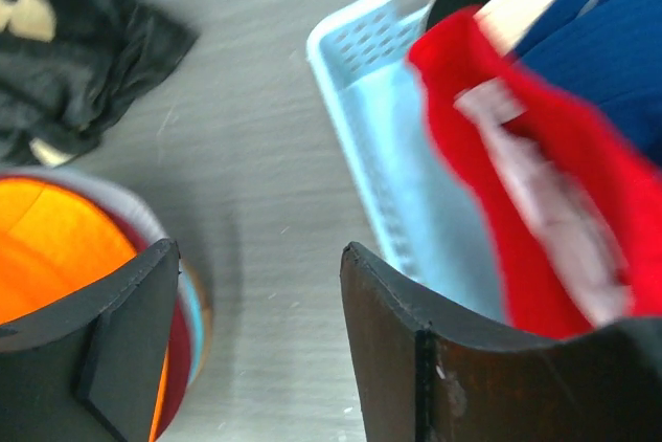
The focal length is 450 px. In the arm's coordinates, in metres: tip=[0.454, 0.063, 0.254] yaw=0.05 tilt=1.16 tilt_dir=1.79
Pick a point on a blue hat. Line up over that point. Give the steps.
Blue hat: pixel (644, 44)
Going straight down, the gripper lands at: (369, 286)
Error right in the image ≈ 0.168 m
Error up in the image ≈ 0.116 m
Image right, in the arm's axes = (cos(yaw), sin(yaw)) = (cos(0.05), sin(0.05)) = (0.999, 0.050)
Image up, in the arm's axes = (-sin(yaw), cos(yaw)) = (-0.050, 0.999)
Move = error right * image right + error up * image up = 0.168 * (0.999, 0.050) + 0.116 * (-0.050, 0.999) = (0.162, 0.124) m
Target = tip + move = (0.454, 0.063) + (0.162, 0.124) = (0.616, 0.187) m
Length of the move = sqrt(0.162^2 + 0.124^2) = 0.204 m
Lined up before moving (within 0.02 m)? 0.204 >= 0.02, so no
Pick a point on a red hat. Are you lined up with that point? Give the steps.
Red hat: pixel (560, 202)
Going straight down, the gripper lands at: (369, 286)
Error right in the image ≈ 0.120 m
Error up in the image ≈ 0.037 m
Image right, in the arm's axes = (cos(yaw), sin(yaw)) = (cos(0.05), sin(0.05)) = (0.999, 0.050)
Image up, in the arm's axes = (-sin(yaw), cos(yaw)) = (-0.050, 0.999)
Move = error right * image right + error up * image up = 0.120 * (0.999, 0.050) + 0.037 * (-0.050, 0.999) = (0.118, 0.043) m
Target = tip + move = (0.454, 0.063) + (0.118, 0.043) = (0.572, 0.106) m
Length of the move = sqrt(0.118^2 + 0.043^2) = 0.126 m
Lined up (within 0.02 m)? 0.126 >= 0.02, so no
